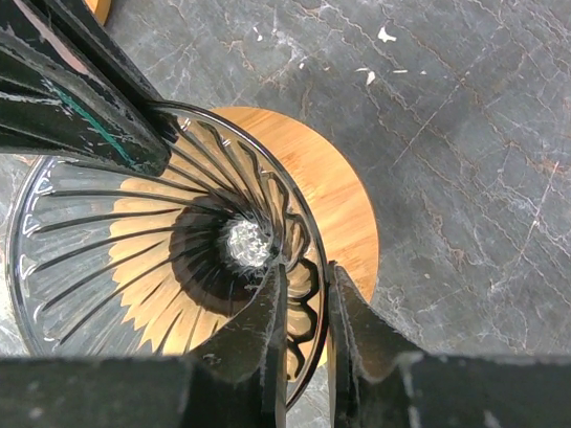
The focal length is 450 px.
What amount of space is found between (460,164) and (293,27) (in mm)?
129

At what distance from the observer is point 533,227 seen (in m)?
0.250

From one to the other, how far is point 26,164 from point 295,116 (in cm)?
19.4

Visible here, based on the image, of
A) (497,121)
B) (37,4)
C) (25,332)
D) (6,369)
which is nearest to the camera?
(6,369)

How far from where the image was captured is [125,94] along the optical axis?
0.131 m

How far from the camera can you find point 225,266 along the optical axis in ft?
0.702

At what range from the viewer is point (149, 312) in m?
0.190

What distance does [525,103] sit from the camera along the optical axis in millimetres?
246

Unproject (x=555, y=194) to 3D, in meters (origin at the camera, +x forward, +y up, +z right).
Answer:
(0.246, 0.011, 0.153)

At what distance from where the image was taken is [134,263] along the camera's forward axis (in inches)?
7.55

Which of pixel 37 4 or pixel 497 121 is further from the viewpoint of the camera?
pixel 497 121

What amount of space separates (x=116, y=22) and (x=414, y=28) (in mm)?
189

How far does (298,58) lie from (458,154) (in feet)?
0.365

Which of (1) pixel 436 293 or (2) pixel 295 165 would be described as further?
(1) pixel 436 293

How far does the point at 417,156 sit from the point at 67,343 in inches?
7.88

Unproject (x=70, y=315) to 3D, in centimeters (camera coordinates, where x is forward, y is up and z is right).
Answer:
(17.1, -3.7, -7.9)

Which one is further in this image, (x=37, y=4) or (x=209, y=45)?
(x=209, y=45)

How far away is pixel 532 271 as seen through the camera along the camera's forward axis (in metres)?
0.252

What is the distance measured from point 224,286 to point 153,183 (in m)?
0.056

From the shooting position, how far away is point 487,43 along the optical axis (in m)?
0.249

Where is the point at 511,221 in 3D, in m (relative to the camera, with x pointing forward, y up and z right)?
(0.253, -0.004, 0.131)

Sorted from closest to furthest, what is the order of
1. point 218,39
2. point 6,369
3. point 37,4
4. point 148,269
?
point 6,369 < point 37,4 < point 148,269 < point 218,39

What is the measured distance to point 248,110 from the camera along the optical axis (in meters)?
0.186
